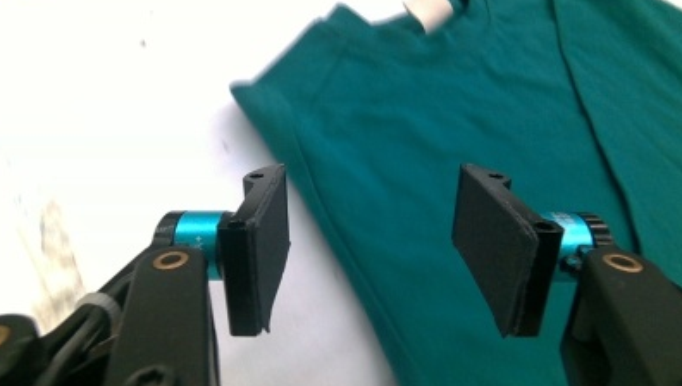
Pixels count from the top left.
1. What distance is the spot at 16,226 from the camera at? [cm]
16.1 centimetres
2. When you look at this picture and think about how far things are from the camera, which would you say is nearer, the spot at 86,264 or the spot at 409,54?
the spot at 86,264
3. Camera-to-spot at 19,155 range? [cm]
17.9 centimetres
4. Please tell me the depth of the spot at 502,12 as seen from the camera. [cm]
27.0 centimetres
